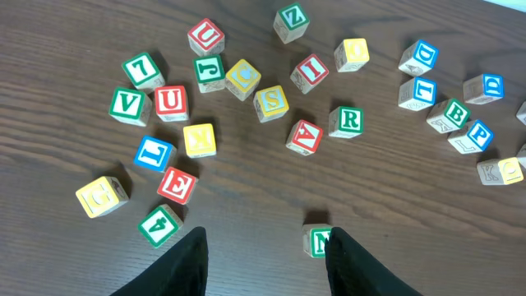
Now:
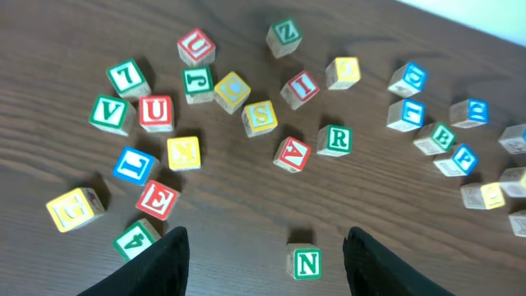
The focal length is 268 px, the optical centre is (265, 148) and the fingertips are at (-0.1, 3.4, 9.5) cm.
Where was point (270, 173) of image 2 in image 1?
[284, 157]
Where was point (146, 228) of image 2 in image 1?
[168, 213]
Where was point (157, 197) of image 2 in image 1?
[176, 182]
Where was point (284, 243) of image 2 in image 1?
[301, 224]
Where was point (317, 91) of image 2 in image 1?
[327, 74]
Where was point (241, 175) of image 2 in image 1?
[255, 160]
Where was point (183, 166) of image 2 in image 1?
[200, 152]
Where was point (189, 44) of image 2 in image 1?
[199, 35]
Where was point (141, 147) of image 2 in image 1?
[159, 136]
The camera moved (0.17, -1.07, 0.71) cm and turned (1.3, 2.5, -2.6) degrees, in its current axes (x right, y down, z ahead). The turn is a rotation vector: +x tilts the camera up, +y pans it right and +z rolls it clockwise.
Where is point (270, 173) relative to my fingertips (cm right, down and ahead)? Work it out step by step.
Same point in image 1: (284, 157)
Lens distortion: small
With the camera's turn undone = (284, 157) rotated by (-1.3, -2.5, 2.6) degrees = (272, 164)
Disparity in y = 164 − 173 = -9 px, too small to triangulate
Estimated depth ≈ 31.1 cm
Right of the camera ≈ 0.7 cm
Down from the camera ≈ 3.0 cm
From the fingertips = (right, down, depth) − fingertips = (0.7, 3.0, 31.1) − (-0.1, 3.4, 9.5) = (0.8, -0.4, 21.6) cm
Between the fingers? no
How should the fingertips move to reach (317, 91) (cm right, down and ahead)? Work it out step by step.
Same point in image 1: (327, 74)
Lens distortion: small
With the camera's turn undone = (327, 74) rotated by (-1.3, -2.5, 2.6) degrees = (318, 84)
Disparity in y = 84 − 91 = -7 px, too small to triangulate
Estimated depth ≈ 30.8 cm
Right of the camera = (x − centre x) × depth / focal length = (317 − 265) × 30.8 / 268 = 6.0 cm
Down from the camera = (y − centre y) × depth / focal length = (91 − 148) × 30.8 / 268 = -6.6 cm
From the fingertips = (right, down, depth) − fingertips = (6.0, -6.6, 30.8) − (-0.1, 3.4, 9.5) = (6.1, -10.0, 21.3) cm
Between the fingers? no
